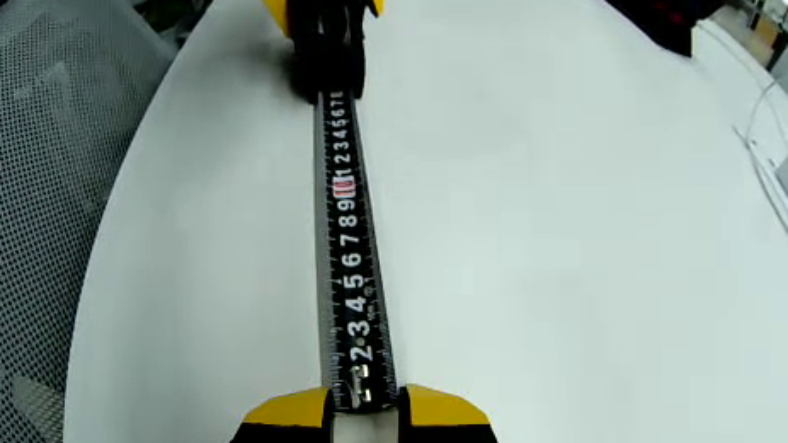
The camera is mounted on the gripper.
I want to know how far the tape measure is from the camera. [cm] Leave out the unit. 12.3
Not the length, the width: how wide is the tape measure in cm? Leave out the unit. 2.5
